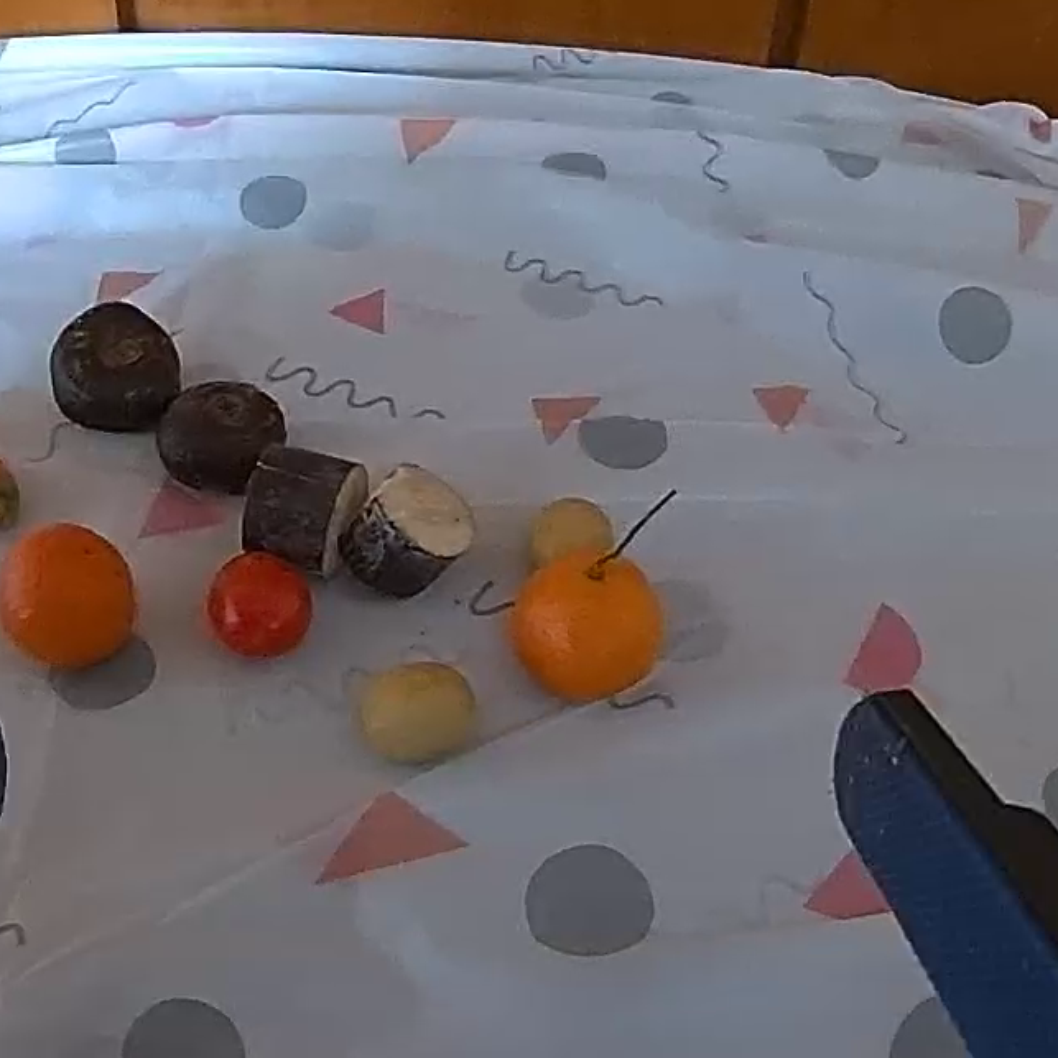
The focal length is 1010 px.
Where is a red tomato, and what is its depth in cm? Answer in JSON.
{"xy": [260, 606], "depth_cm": 26.6}
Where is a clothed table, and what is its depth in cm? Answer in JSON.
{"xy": [770, 269], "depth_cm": 39.8}
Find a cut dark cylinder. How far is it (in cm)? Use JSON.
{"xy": [301, 507], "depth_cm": 28.3}
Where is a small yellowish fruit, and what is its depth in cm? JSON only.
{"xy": [568, 532], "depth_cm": 29.2}
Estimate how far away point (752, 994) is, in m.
0.198
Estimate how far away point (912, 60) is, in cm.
53.8
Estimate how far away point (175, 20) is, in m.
0.560
